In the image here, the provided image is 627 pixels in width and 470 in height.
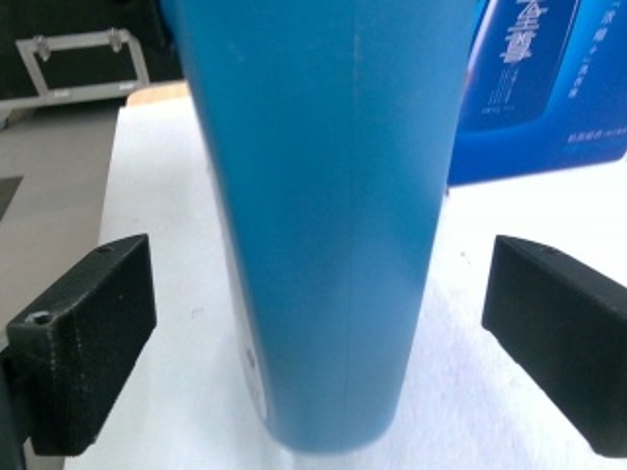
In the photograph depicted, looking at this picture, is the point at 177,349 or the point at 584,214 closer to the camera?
the point at 177,349

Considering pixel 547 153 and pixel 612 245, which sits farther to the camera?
pixel 547 153

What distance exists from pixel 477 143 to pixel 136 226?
0.773 ft

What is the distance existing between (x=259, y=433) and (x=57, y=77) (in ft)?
6.08

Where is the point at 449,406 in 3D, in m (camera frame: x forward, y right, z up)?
(0.192, 0.060, -0.076)

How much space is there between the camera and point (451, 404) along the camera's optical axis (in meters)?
0.19

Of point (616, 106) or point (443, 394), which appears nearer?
point (443, 394)

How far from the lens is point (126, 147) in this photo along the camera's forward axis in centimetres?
35.9

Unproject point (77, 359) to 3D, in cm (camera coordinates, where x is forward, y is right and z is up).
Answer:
(6.5, -3.8, -2.0)

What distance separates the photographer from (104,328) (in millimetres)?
75

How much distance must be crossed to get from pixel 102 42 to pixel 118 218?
1.58 metres

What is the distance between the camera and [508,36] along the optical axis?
244mm

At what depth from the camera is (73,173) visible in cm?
147.5

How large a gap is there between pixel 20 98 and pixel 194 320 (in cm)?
187.4

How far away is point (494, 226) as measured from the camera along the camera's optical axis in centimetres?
28.1

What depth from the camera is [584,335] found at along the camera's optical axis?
0.08 metres

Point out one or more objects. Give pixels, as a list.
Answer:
- bottle (326, 196)

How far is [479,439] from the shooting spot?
0.18 m
